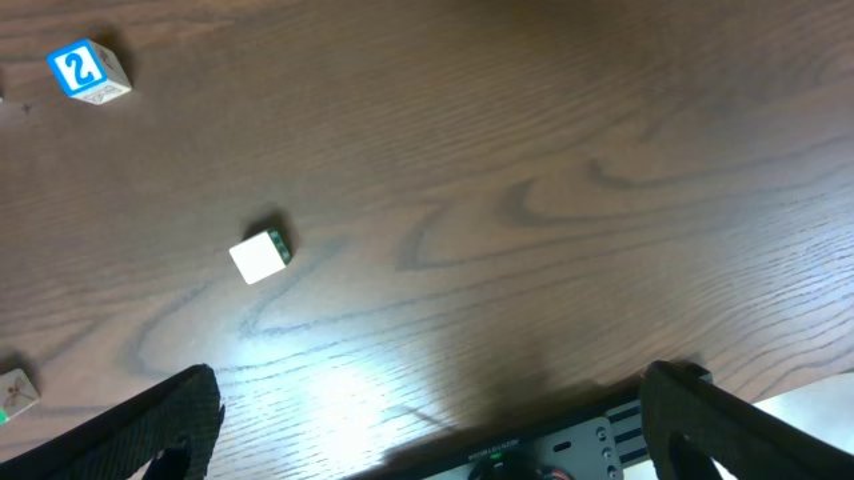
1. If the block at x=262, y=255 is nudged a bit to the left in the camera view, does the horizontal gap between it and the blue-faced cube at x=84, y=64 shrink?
Yes
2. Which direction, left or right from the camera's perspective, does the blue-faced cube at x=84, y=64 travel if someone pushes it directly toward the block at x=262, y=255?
Right
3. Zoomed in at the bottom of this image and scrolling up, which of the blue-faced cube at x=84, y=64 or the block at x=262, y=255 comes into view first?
The block
